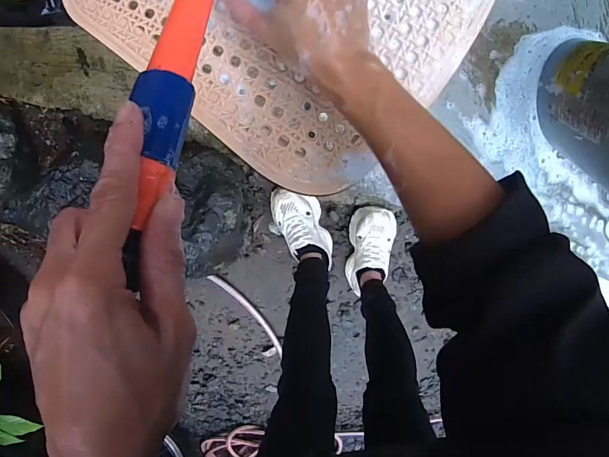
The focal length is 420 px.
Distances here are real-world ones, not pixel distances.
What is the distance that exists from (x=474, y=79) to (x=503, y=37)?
11.4cm

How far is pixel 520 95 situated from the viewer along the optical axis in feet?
2.53

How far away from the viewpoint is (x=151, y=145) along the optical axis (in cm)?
16.2

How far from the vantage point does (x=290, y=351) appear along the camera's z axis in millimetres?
754

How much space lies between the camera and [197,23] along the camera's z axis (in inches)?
7.42

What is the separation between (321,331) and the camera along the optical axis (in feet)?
2.58

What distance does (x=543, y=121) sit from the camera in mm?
775

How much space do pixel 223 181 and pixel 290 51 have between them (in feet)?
1.75

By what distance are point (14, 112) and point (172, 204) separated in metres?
0.92

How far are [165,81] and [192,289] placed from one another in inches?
39.65

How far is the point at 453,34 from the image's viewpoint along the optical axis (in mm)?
325

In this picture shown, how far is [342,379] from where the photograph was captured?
1289mm

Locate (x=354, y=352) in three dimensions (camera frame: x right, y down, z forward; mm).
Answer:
(165, 375, 1230)

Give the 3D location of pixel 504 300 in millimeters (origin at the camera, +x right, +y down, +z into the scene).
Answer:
(114, 41, 209)

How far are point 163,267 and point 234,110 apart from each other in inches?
8.99

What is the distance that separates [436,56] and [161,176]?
27.9cm

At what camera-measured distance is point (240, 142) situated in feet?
1.16

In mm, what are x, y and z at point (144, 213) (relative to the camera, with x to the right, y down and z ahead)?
(-65, -6, 159)
